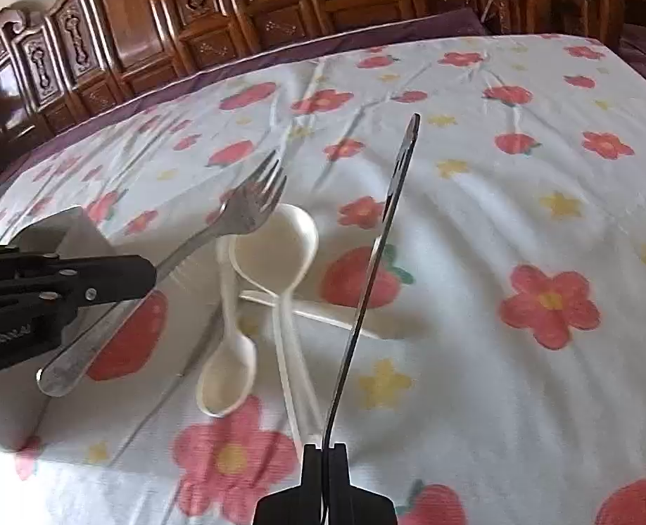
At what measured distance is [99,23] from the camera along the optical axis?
1195mm

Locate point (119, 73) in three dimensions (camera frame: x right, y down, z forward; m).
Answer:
(-0.684, -0.689, 1.291)

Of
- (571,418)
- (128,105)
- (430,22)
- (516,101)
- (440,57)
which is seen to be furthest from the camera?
(128,105)

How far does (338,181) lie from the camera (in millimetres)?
333

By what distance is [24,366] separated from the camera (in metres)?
0.24

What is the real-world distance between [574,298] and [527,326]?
0.112 ft

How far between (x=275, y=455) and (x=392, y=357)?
0.07 m

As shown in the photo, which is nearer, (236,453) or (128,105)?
(236,453)

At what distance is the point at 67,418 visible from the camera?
0.24 meters

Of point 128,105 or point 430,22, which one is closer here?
point 430,22

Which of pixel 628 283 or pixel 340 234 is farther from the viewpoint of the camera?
pixel 340 234

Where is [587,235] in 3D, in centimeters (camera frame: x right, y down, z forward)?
(16.1, -2.4, 23.1)

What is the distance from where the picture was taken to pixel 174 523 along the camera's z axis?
173 mm

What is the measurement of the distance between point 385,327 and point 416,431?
0.06 metres

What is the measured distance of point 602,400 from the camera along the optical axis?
0.526 ft

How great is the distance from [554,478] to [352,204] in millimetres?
220

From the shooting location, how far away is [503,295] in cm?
21.7

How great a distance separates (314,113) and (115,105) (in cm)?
124.4

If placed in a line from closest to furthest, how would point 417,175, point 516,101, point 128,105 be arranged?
1. point 417,175
2. point 516,101
3. point 128,105

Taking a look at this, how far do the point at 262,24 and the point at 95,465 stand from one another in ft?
4.09

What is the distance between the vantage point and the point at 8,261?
16.2 centimetres

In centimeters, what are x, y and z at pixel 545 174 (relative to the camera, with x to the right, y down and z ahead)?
(15.8, -7.1, 28.2)

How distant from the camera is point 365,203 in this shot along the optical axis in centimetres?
30.4
